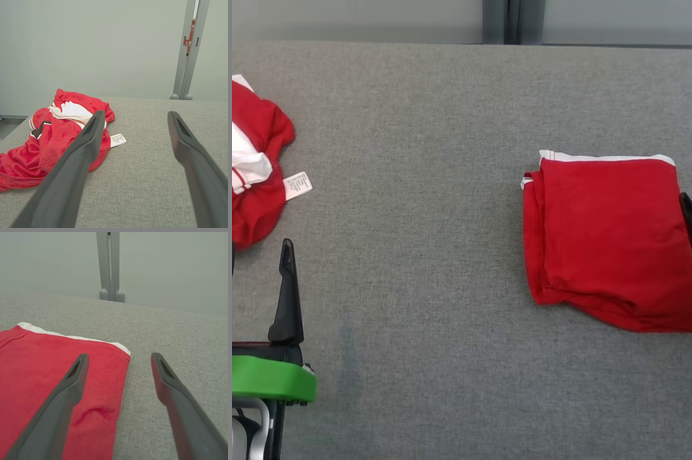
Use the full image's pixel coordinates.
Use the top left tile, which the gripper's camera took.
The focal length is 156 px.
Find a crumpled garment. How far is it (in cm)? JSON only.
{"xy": [53, 141], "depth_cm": 19.8}
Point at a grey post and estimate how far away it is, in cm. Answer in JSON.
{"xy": [189, 51], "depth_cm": 66.0}
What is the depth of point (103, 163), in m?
0.245
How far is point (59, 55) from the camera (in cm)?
68.9
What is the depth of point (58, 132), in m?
0.213
